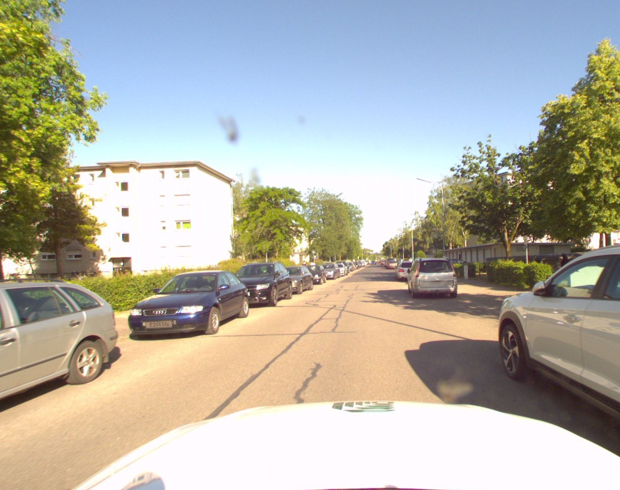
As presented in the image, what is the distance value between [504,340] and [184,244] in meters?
40.0

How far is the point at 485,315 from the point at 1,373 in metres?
9.46

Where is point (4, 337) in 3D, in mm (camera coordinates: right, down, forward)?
(-3225, 987, 4517)

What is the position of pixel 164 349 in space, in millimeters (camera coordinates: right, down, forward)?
(-2655, 1932, 7470)

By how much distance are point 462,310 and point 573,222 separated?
10024mm

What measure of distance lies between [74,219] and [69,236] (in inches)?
87.7

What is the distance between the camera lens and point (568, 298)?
333 cm

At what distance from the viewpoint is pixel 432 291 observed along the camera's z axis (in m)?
14.1

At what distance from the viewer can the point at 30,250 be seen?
1032 inches

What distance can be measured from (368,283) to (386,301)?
11089 mm

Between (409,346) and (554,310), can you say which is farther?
(409,346)

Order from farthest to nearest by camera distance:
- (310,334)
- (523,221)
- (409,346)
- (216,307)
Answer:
(523,221), (216,307), (310,334), (409,346)

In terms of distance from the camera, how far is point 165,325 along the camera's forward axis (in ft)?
25.1

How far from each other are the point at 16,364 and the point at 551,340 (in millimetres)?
5731

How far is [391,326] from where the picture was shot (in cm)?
830

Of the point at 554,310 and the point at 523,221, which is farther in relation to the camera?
the point at 523,221

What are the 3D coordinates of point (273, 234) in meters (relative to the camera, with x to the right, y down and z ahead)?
(-4.02, -1.15, 46.54)

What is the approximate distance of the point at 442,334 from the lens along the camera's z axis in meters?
7.15

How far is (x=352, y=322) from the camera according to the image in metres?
8.93

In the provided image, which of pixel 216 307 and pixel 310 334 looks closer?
pixel 310 334

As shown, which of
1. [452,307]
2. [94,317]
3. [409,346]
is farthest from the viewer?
[452,307]

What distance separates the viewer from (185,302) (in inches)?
330

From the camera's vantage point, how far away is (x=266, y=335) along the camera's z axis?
8.16 m
